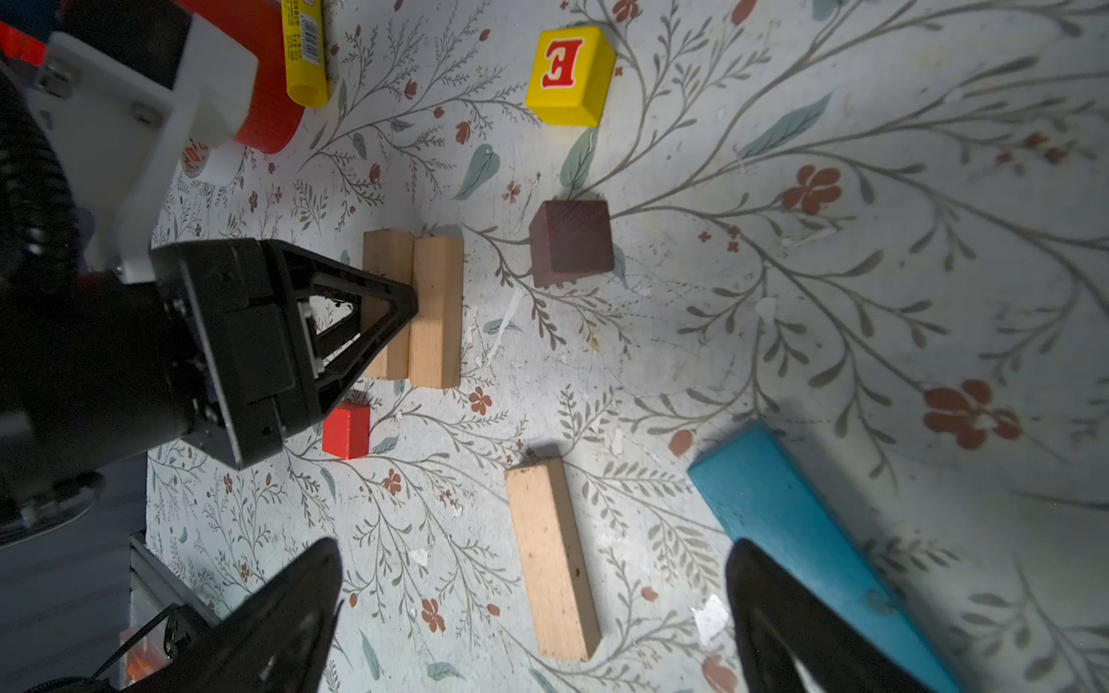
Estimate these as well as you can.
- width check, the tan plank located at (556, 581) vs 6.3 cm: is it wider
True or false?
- False
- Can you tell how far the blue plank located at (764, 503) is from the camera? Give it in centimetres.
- About 12.5 cm
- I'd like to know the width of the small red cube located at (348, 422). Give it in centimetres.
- About 3.1 cm
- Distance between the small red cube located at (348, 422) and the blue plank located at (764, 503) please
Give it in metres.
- About 0.226 m
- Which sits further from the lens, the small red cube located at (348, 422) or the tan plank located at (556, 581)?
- The small red cube
